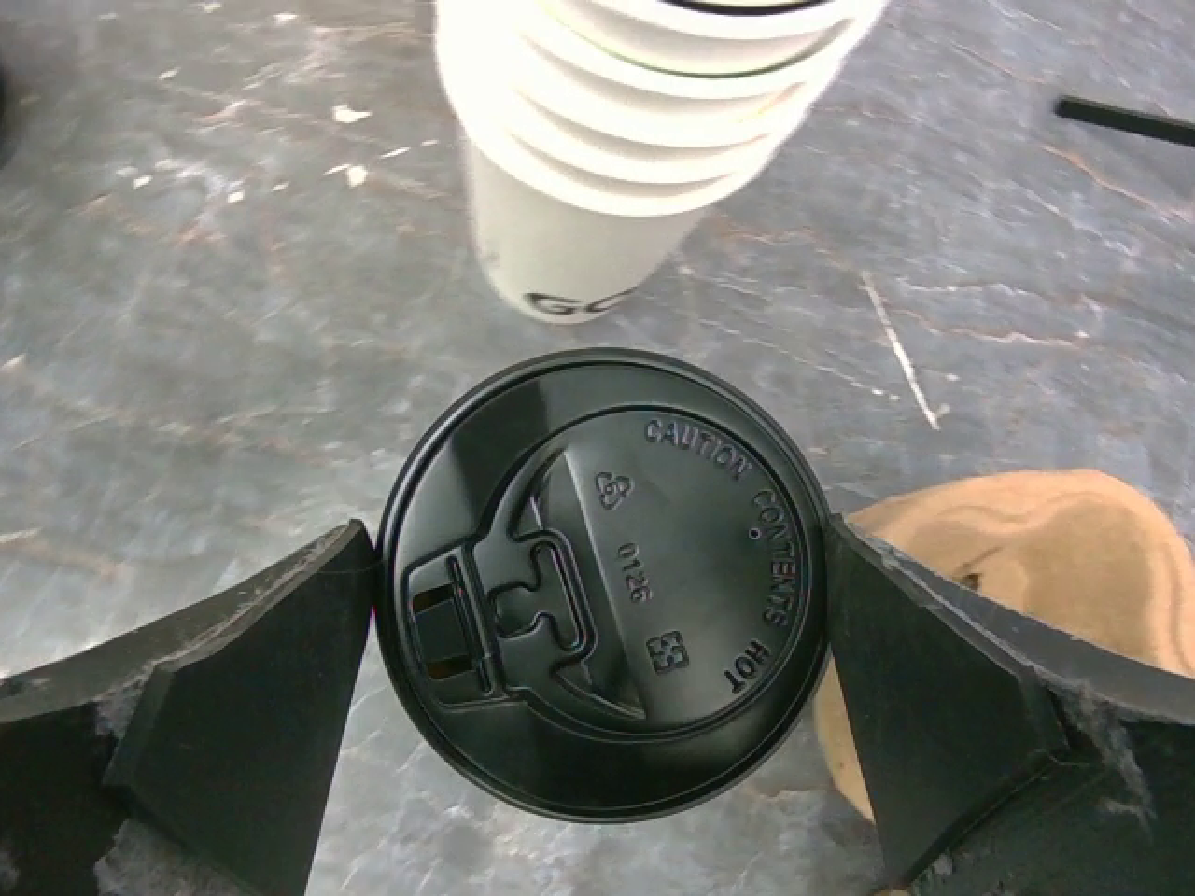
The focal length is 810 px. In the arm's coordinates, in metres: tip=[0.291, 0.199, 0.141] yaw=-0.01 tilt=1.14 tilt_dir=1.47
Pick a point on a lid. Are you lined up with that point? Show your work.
Lid: at (605, 635)
Where the gripper would land if it went straight down: (596, 541)
Gap right in the image ~ 0.000 m
Gap up in the image ~ -0.017 m
Image right, in the arm's axes = (cos(yaw), sin(yaw)) = (cos(-0.01), sin(-0.01)) = (1.000, -0.010)
Image up, in the arm's axes = (-sin(yaw), cos(yaw)) = (0.010, 1.000)
Move = gap right * image right + gap up * image up = 0.000 * (1.000, -0.010) + (-0.017) * (0.010, 1.000) = (0.000, -0.017) m
New position = tip + move = (0.291, 0.199) + (0.000, -0.017) = (0.291, 0.182) m
Length of the move = sqrt(0.000**2 + (-0.017)**2) = 0.017 m
Lined up (within 0.02 m)? 0.017 < 0.02, so yes
